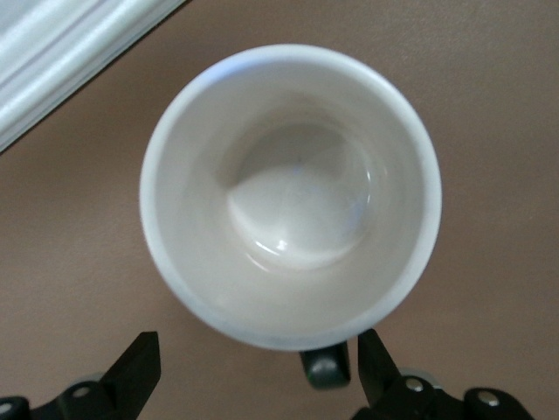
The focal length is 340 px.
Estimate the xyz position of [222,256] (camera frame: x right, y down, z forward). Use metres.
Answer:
(-0.028, 0.022, 0.162)

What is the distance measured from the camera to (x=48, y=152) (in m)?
0.214

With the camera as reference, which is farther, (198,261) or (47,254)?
(47,254)

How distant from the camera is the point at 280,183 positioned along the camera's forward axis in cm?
19.5

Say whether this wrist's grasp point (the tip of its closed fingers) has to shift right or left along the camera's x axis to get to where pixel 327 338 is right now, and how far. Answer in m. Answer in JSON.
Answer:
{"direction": "right", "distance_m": 0.026}

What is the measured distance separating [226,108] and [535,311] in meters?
0.193

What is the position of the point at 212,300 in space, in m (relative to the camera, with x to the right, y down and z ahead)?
(-0.025, 0.033, 0.124)

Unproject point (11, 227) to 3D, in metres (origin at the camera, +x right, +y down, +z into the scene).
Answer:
(-0.180, 0.010, 0.224)

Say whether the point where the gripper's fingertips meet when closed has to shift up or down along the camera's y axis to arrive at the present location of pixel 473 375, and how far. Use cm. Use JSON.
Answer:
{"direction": "down", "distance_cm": 3.4}

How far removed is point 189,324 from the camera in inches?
8.35

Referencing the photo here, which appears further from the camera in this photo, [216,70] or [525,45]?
[525,45]

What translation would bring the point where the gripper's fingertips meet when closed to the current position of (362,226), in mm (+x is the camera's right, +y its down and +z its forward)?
(56, -51, 26)

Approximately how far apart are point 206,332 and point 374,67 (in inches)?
7.28

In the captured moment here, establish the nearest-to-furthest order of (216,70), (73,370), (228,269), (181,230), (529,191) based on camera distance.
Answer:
(216,70), (181,230), (228,269), (529,191), (73,370)

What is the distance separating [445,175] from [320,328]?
0.117 m

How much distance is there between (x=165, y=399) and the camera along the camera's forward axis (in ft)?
0.719

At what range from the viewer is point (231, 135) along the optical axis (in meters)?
0.168

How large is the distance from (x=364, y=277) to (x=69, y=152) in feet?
0.639

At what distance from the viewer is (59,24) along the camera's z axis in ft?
0.621

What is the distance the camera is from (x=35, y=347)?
230 millimetres

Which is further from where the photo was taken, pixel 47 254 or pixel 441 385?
pixel 47 254

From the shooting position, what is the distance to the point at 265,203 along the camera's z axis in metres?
0.197

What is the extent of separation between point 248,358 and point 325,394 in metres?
0.051

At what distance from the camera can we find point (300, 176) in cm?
19.4

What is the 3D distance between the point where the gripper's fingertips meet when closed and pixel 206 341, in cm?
6.4

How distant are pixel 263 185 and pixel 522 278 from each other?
15.1 centimetres

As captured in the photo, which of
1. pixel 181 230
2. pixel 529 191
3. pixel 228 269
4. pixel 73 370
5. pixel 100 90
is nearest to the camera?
pixel 181 230
